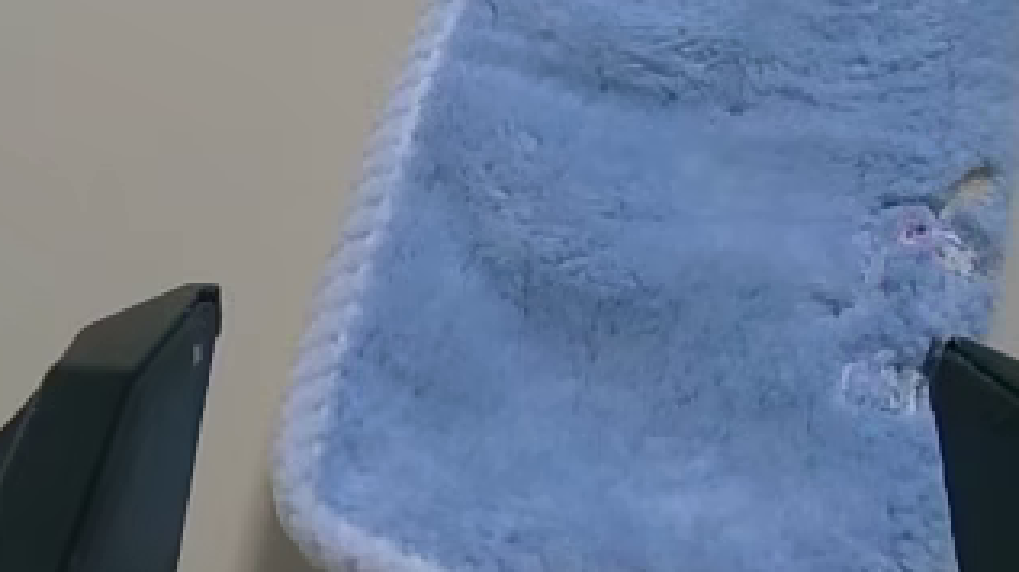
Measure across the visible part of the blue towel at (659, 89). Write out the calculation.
Physical size: about 11.2 cm
Opposite edges: (410, 59), (1016, 134)
Size in pixels = sqrt((1016 - 410)^2 + (134 - 59)^2) = 611 px
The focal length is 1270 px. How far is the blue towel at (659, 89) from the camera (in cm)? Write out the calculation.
Distance = focal length * physical size / size in pixels = 1270 * 11.2 / 611 = 23.3 cm
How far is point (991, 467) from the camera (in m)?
0.110
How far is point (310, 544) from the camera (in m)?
0.188
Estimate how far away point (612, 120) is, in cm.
23.2
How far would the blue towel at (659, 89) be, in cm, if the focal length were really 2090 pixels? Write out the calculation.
Distance = focal length * physical size / size in pixels = 2090 * 11.2 / 611 = 38.3 cm
